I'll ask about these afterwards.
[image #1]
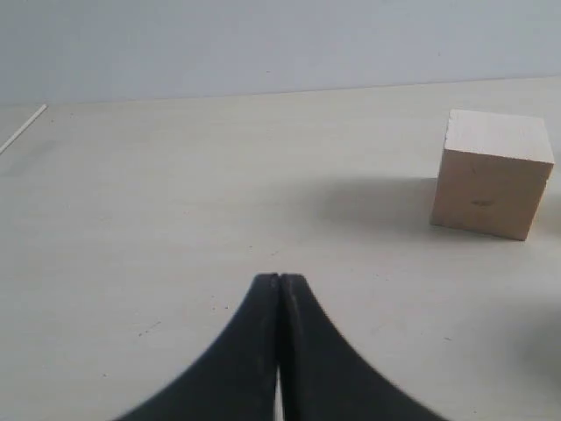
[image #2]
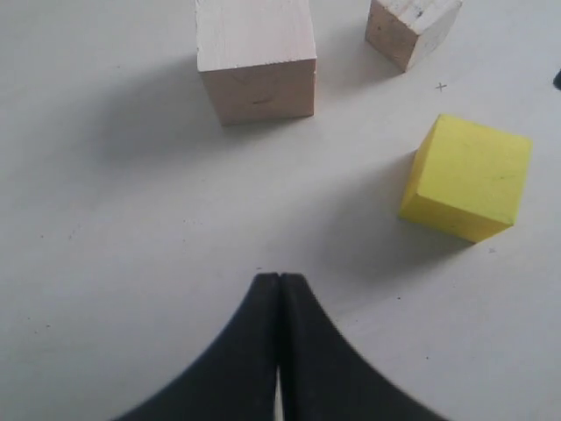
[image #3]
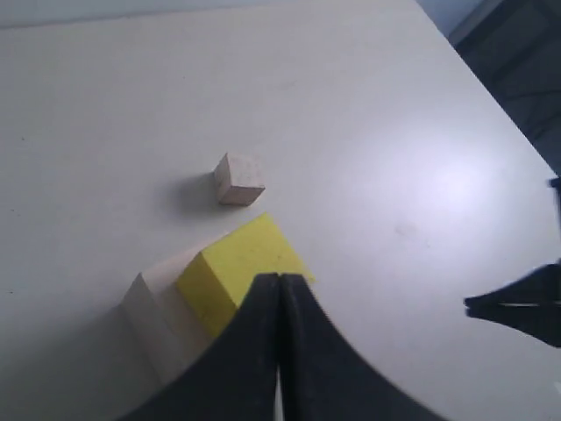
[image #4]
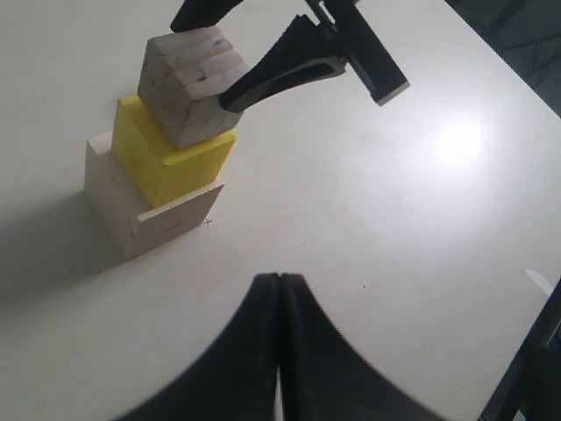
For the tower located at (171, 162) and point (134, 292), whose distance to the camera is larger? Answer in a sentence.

Of the tower located at (171, 162) and point (134, 292), the more remote from the camera is point (134, 292).

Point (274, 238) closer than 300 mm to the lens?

No.

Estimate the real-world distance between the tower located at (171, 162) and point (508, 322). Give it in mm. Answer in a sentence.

The tower located at (171, 162) and point (508, 322) sit about 439 mm from each other.

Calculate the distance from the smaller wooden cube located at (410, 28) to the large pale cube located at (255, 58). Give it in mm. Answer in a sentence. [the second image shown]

The segment joining the smaller wooden cube located at (410, 28) and the large pale cube located at (255, 58) has a length of 115 mm.

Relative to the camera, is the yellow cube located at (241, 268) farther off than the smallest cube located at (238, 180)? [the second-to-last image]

No.

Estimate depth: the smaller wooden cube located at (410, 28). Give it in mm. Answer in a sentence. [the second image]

The smaller wooden cube located at (410, 28) lies at roughly 310 mm from the camera.

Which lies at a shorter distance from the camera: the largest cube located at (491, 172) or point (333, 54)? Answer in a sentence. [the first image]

In the comparison between the largest cube located at (491, 172) and point (333, 54), the closer to the camera is the largest cube located at (491, 172).

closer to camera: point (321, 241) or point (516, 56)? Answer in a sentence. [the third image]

Point (321, 241) and point (516, 56) differ in depth, and the closer of them is point (321, 241).

